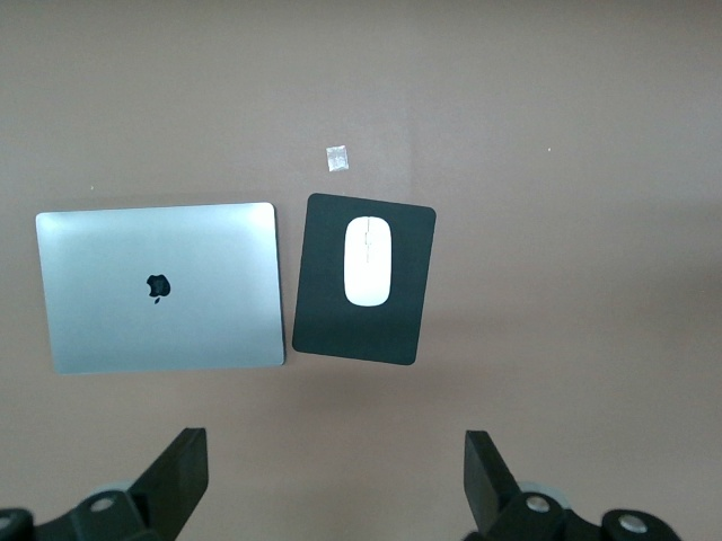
Assuming the axes x right, y up, z backward, what is the location of the silver laptop in cm relative to the camera? (-24.6, -1.6, -55.6)
Taking the camera as the origin, where is the small pale scrap? Express it as x, y, z in cm along x right, y up, z backward. (-3.5, 15.0, -54.5)
Estimate where the white mouse is relative to the camera in 3D, returning x, y, z in cm with axes x right, y up, z backward. (0.3, 3.1, -55.7)
